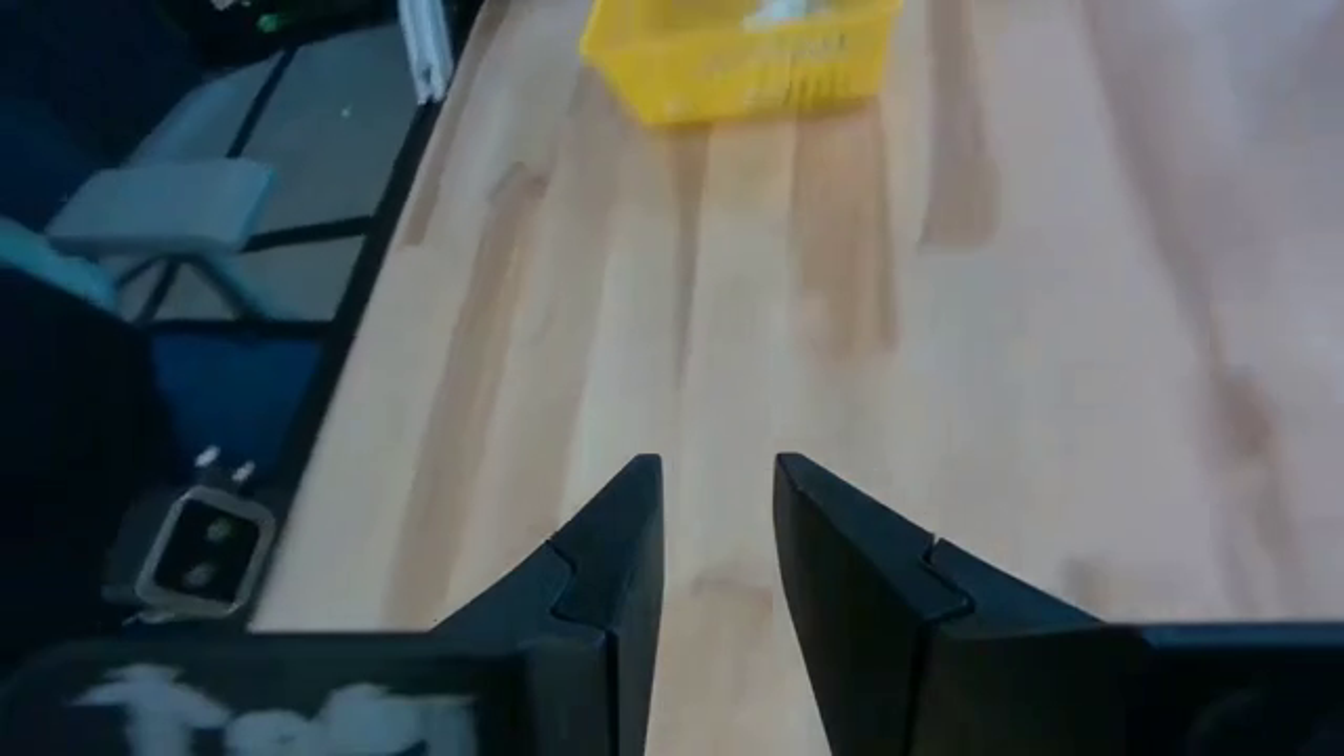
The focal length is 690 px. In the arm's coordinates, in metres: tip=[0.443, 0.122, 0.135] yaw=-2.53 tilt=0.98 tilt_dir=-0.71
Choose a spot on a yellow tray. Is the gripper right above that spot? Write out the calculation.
Yellow tray: pixel (694, 66)
Spot straight below the gripper: (849, 655)
Error right in the picture ≈ -0.031 m
Error up in the picture ≈ 0.256 m
Picture right, in the arm's axes = (cos(yaw), sin(yaw)) = (cos(-2.53), sin(-2.53)) = (-0.819, -0.574)
Picture up, in the arm's axes = (-sin(yaw), cos(yaw)) = (0.574, -0.819)
Move = error right × picture right + error up × picture up = -0.031 × (-0.819, -0.574) + 0.256 × (0.574, -0.819) = (0.172, -0.192) m
Goal = tip + move = (0.443, 0.122) + (0.172, -0.192) = (0.615, -0.070) m
Distance to move = √(0.172² + (-0.192)²) = 0.258 m
Lined up (within 0.02 m)? 0.258 ≥ 0.02, so no
